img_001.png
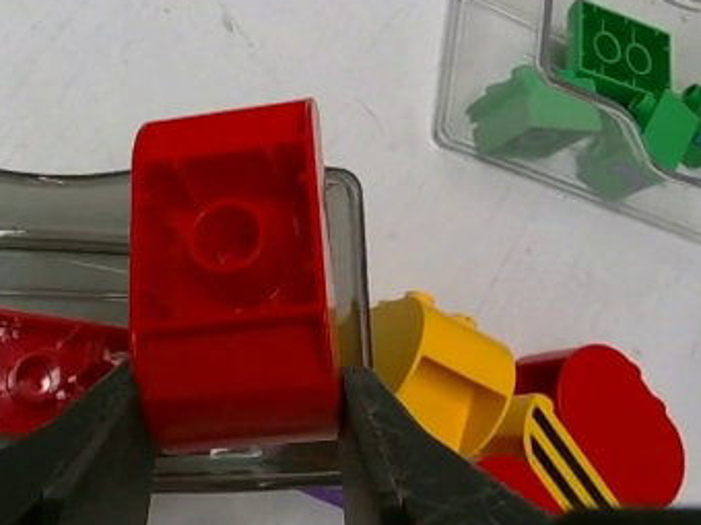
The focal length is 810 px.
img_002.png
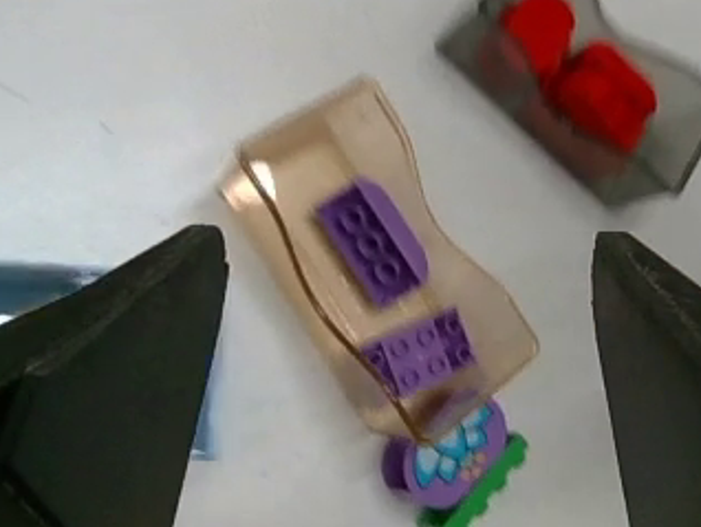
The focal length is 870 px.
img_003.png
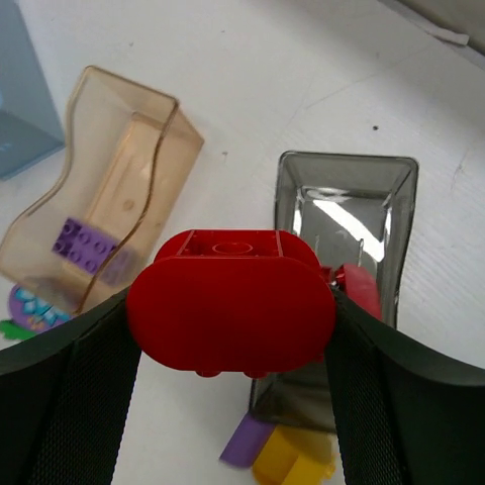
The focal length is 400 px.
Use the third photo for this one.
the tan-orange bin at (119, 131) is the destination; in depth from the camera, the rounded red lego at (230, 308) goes farther
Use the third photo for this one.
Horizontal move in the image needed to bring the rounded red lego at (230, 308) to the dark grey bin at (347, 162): right.
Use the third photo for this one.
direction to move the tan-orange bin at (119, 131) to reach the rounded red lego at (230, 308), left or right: right
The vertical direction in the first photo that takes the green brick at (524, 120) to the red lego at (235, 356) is down.
